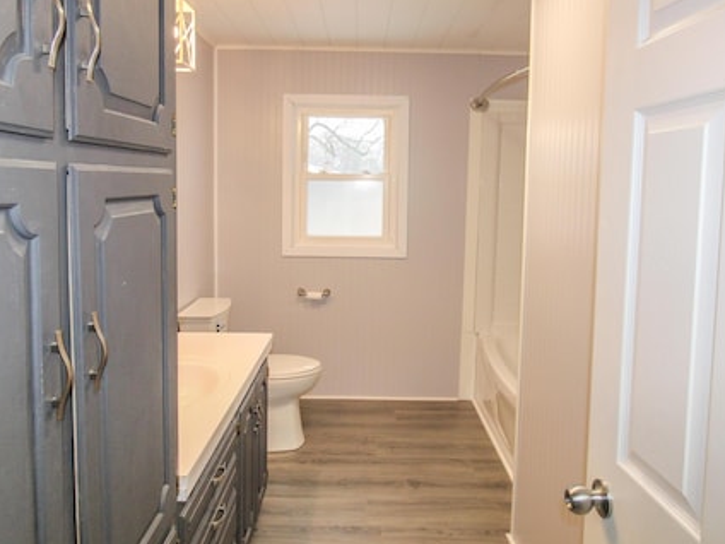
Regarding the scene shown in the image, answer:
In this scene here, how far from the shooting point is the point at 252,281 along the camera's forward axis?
150 inches

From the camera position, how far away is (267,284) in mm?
3812

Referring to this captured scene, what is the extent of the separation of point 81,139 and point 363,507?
2332 mm

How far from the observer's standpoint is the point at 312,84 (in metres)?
3.60

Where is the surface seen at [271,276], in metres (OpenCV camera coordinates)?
(-0.63, 0.02, 3.80)

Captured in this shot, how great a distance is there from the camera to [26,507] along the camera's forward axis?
0.70m

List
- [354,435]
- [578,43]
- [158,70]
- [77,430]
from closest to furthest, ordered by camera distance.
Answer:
[77,430], [158,70], [578,43], [354,435]

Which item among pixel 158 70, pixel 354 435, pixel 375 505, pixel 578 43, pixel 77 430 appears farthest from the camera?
pixel 354 435

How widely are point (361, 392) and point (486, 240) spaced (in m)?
1.39

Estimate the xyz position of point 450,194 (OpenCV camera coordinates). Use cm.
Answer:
(61, -54, 368)

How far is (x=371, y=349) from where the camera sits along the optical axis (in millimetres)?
3868

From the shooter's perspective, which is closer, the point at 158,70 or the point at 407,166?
the point at 158,70

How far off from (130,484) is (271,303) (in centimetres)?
283

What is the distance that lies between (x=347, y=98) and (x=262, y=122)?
599 millimetres

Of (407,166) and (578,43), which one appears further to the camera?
(407,166)

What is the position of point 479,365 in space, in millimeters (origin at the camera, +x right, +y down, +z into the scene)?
(819, 642, 3772)

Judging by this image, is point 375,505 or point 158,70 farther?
point 375,505

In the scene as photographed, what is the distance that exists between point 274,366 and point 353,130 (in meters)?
1.67

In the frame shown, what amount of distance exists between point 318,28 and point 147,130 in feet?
7.74

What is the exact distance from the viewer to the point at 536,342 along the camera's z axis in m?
2.05

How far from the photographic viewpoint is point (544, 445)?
198 cm

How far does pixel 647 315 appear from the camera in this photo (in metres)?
0.85

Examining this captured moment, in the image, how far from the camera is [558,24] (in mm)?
1770
